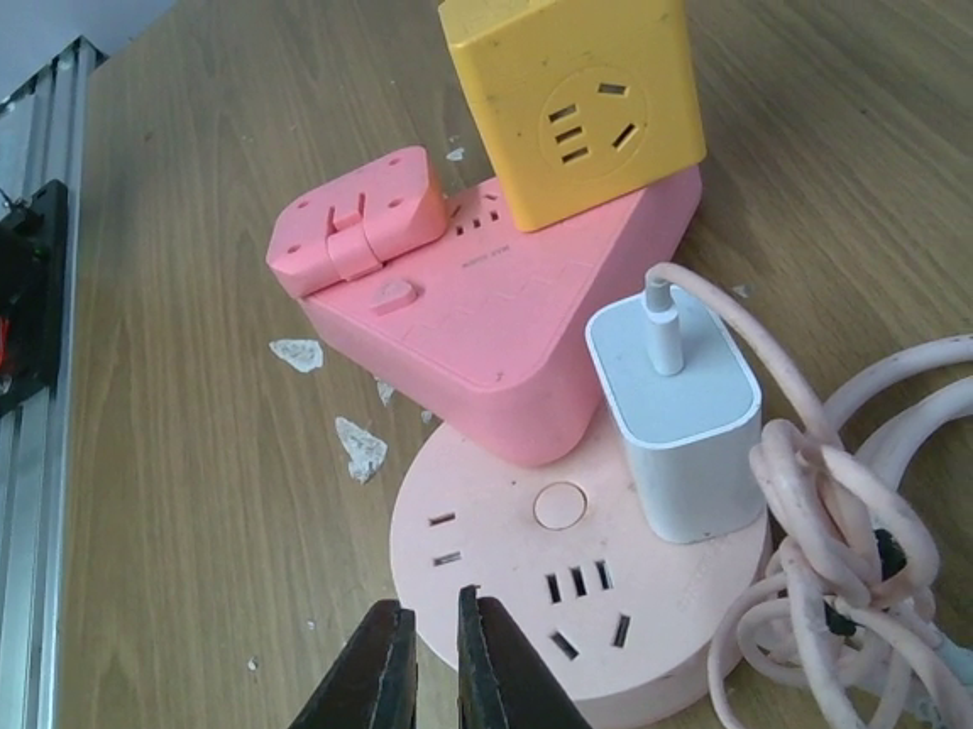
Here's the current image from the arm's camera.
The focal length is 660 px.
Prompt: Give your best guess for how wide the white-grey rounded-rectangle adapter at <689, 422> is.
Response: 1.1 inches

Prompt: How far does the socket at <621, 608> sit from the white-grey rounded-rectangle adapter at <689, 422>?
Response: 2.0 inches

Prompt: Of the white-grey rounded-rectangle adapter at <689, 422> and the socket at <621, 608>, which is a longer way from the camera?
Response: the socket

